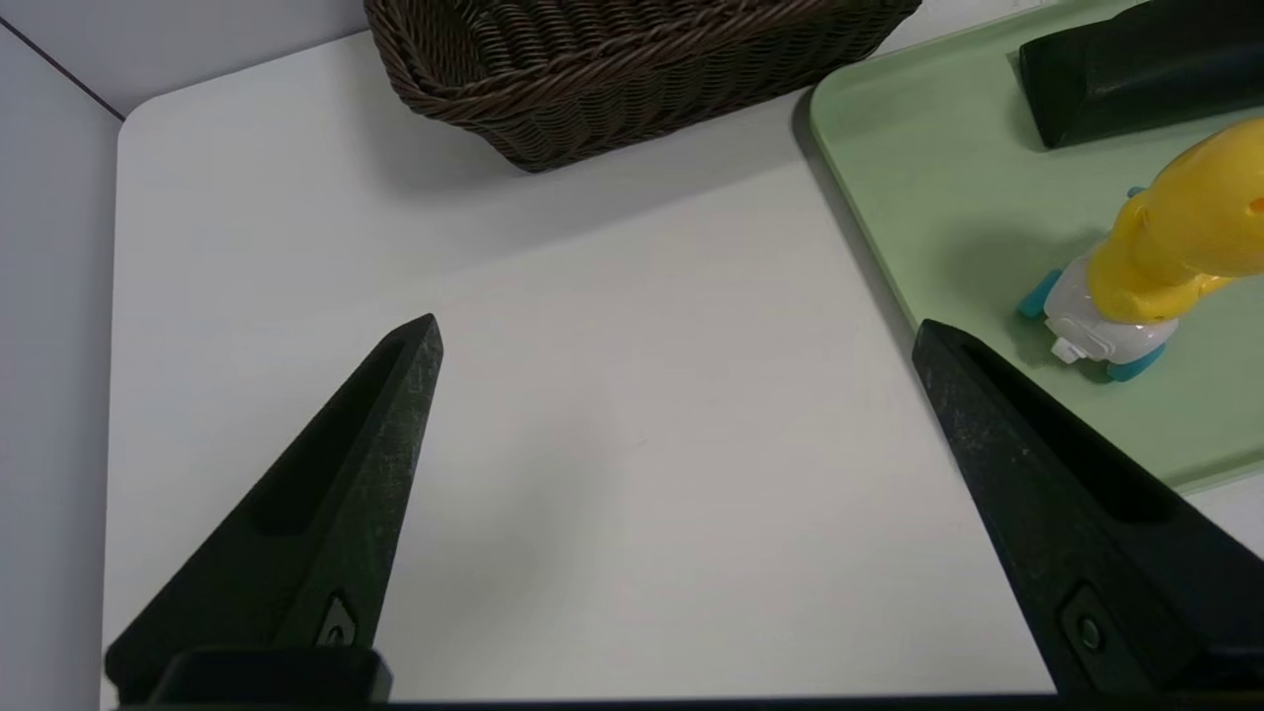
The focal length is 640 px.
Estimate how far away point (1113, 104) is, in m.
0.316
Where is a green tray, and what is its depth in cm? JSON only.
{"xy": [981, 205], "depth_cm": 33.8}
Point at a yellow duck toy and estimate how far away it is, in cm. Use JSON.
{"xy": [1182, 245], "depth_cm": 22.7}
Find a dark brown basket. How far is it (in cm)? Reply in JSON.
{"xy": [573, 77], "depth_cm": 28.0}
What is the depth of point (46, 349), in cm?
34.1
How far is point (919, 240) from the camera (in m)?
0.335
